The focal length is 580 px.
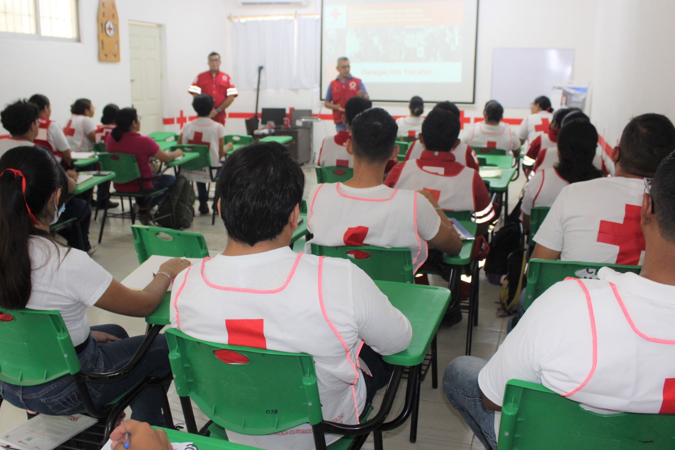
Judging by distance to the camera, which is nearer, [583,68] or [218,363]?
[218,363]

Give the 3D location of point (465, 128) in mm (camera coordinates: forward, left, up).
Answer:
(9732, -2107, 1585)

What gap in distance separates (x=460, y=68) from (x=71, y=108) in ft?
20.2

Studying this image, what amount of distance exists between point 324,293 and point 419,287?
2.20ft

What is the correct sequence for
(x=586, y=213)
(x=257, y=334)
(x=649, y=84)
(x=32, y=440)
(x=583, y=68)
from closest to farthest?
(x=257, y=334)
(x=32, y=440)
(x=586, y=213)
(x=649, y=84)
(x=583, y=68)

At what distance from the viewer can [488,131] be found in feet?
19.2

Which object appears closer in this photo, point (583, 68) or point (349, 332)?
point (349, 332)

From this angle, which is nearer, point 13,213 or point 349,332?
point 349,332

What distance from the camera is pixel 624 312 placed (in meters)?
1.15

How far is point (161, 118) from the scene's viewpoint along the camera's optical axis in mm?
9577

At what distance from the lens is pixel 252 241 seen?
136 cm

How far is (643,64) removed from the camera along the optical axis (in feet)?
14.7

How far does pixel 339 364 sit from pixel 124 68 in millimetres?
8185

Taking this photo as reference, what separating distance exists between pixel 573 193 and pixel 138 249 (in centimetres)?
176

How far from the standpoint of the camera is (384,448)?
2.26 meters

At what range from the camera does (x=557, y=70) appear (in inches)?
368

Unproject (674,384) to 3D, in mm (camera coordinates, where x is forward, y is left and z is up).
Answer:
(1148, -649, -309)

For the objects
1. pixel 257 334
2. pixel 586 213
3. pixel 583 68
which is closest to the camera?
pixel 257 334

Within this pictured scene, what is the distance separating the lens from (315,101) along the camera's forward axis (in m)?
10.5

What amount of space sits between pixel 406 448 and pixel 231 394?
1.15 m

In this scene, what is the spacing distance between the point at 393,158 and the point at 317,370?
3028 mm

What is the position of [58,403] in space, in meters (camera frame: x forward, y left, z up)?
(1.73, 0.86, -0.55)

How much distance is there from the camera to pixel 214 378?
4.46 feet
